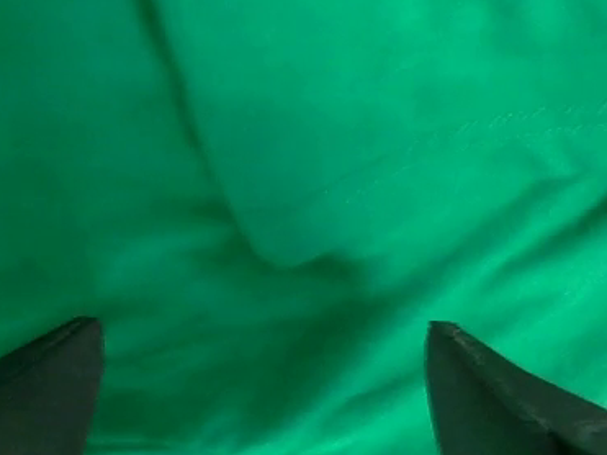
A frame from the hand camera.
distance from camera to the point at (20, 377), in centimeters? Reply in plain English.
It's 10.2 cm away.
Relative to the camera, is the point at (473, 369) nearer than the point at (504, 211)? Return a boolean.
True
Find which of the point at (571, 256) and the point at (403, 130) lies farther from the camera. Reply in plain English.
The point at (571, 256), by depth.
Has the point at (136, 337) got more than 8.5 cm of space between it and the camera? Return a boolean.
True
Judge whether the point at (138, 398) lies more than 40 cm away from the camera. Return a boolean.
False
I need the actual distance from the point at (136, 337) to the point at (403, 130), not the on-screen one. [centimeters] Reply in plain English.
About 8.6 cm.
